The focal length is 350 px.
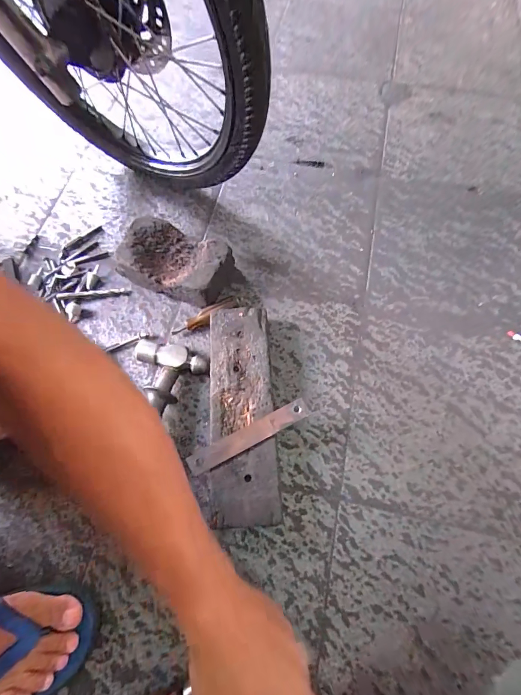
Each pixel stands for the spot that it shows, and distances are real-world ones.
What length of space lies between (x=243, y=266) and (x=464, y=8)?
3.249ft

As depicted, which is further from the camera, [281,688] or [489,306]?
[489,306]

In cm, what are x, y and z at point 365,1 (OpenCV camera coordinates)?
(29.0, -95.3, 95.3)

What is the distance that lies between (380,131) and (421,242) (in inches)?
11.24

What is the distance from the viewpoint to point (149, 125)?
28.58 inches

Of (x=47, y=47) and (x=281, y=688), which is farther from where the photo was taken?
(x=47, y=47)

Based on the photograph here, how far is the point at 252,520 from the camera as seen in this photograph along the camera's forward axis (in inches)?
16.67

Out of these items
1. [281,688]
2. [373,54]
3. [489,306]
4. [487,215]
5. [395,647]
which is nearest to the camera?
[281,688]

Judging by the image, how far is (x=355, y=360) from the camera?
53.9cm

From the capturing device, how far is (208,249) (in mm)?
557

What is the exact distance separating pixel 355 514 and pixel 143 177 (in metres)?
0.681

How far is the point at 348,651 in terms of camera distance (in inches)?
15.91

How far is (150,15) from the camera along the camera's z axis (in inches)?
17.68

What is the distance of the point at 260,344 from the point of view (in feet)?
1.649

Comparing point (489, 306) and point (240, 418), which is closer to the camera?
point (240, 418)

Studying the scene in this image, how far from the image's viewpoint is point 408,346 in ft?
1.783

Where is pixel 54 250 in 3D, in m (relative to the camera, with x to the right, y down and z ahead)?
(-0.365, -0.172, 0.613)

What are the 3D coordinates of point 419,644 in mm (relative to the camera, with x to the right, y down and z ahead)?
(188, 350, 407)

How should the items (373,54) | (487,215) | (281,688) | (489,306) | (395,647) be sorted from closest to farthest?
1. (281,688)
2. (395,647)
3. (489,306)
4. (487,215)
5. (373,54)

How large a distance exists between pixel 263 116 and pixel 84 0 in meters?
0.238

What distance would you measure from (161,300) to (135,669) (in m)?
0.482

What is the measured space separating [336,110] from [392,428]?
675mm

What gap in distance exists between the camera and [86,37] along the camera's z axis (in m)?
0.463
